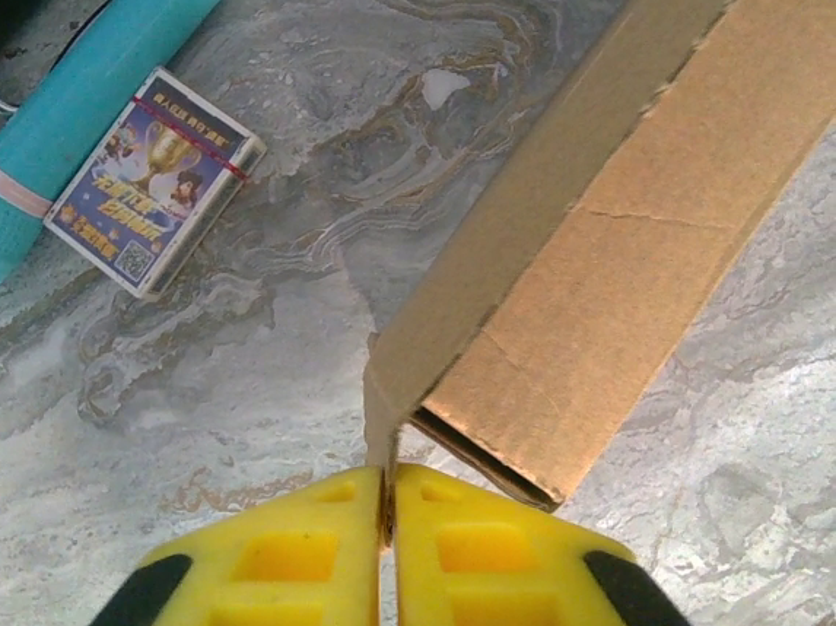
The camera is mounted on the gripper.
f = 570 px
Input: is the small card packet too wide for a gripper opening of 7 cm? (Y/N)
Output: Y
Input: Toward which side of the image, left or right, must the teal tube move to be horizontally centred?
Output: Right
Input: How far should the small card packet at pixel 153,178 move left/right, up/down and forward/back, in the camera's frame, to reach where the teal tube at pixel 63,105 is? Report lengths in centimeters.
Output: Left: 3.7 cm, up: 3.0 cm and back: 0.8 cm
